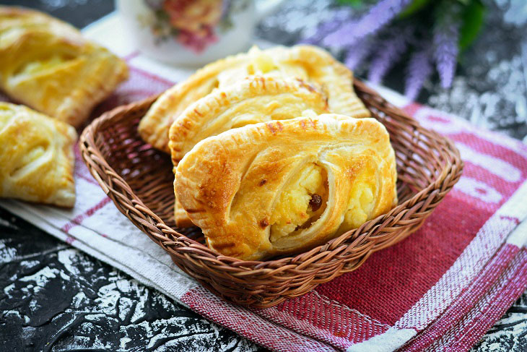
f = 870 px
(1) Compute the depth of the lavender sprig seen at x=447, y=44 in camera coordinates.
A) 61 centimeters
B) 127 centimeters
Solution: A
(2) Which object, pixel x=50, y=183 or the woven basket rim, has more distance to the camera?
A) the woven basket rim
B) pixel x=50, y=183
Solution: B
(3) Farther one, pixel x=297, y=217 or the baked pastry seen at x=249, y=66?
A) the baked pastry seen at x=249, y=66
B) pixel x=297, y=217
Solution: A
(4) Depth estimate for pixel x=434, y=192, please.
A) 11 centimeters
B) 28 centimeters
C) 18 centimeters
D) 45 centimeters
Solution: D
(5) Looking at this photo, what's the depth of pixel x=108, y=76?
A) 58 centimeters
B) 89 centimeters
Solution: A
